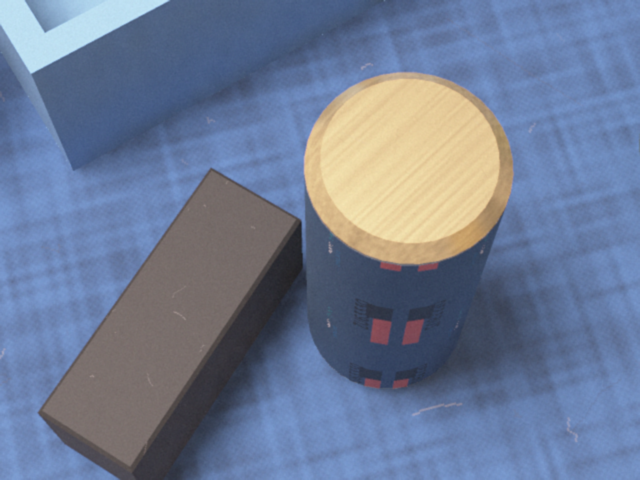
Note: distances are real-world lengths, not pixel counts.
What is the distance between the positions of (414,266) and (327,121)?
4.3 cm

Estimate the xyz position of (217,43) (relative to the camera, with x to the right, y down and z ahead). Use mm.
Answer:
(-35, -68, 454)

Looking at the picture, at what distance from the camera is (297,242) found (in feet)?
1.41

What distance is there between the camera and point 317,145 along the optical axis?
33.2cm

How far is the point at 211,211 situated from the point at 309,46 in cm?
10.3

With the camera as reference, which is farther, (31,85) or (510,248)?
(510,248)

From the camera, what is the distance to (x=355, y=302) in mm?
363

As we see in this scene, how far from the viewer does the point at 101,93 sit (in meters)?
0.44

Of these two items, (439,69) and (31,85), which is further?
(439,69)

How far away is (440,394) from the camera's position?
44.5 cm

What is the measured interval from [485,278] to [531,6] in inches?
4.37

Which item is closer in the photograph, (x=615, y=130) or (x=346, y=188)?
(x=346, y=188)

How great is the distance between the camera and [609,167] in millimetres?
475

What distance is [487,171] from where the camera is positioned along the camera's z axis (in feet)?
1.08

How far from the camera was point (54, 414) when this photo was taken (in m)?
0.39

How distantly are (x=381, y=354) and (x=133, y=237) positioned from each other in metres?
0.11

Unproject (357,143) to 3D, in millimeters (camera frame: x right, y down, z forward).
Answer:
(9, -24, 331)

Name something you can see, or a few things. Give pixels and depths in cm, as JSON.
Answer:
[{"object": "can", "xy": [399, 223], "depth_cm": 32.3}]
